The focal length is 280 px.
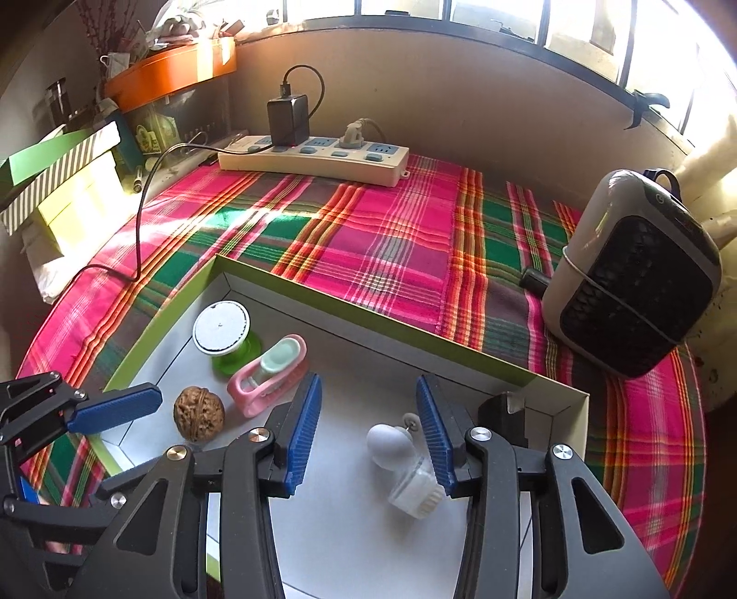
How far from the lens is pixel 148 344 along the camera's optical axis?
0.424ft

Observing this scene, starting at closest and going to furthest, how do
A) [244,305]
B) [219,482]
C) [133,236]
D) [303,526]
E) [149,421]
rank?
[219,482]
[303,526]
[149,421]
[244,305]
[133,236]

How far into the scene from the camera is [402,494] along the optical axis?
10.5cm

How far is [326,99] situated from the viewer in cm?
37.7

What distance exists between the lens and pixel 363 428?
0.139 meters

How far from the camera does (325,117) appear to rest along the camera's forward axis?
401mm

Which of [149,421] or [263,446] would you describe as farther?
[149,421]

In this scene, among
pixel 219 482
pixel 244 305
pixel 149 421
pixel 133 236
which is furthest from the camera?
pixel 133 236

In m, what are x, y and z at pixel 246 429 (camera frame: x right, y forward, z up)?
(-0.065, 0.134, -0.065)

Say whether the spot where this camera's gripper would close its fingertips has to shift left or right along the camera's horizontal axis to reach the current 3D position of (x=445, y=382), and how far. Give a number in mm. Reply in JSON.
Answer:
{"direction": "right", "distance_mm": 44}

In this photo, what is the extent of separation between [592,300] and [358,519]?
7.07 inches

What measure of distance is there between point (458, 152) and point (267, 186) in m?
0.284

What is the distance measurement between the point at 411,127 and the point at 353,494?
0.457 m

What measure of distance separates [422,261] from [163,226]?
276mm

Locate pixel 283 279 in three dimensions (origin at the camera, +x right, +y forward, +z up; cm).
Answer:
(-4.6, 15.2, 1.7)

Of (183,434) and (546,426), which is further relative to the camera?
(546,426)

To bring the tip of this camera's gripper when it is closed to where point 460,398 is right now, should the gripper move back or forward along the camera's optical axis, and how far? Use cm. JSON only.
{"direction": "forward", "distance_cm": 2.0}

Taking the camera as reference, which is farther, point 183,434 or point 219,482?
point 183,434

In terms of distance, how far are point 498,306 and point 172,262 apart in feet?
0.914

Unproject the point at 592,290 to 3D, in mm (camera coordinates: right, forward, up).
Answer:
(136, 131, 11)

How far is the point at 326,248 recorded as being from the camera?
0.222 metres

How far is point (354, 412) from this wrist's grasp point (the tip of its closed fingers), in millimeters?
24

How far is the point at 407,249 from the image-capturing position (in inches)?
8.89

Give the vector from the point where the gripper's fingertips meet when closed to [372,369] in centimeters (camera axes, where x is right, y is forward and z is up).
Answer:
(0.3, 3.0, 0.2)

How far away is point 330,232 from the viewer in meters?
0.234

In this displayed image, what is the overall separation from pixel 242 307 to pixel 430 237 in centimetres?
17.0

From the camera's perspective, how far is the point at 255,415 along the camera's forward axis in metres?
0.139
